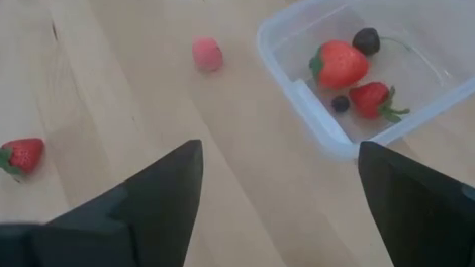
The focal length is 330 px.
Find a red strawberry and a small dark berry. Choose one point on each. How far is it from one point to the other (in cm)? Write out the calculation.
Red strawberry: at (372, 97), depth ≈ 28.6 cm
Small dark berry: at (365, 42), depth ≈ 31.2 cm
Offset across the image ≈ 5.3 cm
Depth offset = 31.2 − 28.6 = 2.6 cm
Straight-line distance = √(offset across the image² + depth offset²) = √(5.3² + 2.6²) = 5.9 cm
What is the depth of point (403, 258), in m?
0.081
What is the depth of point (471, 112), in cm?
29.0
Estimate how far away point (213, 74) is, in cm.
33.4
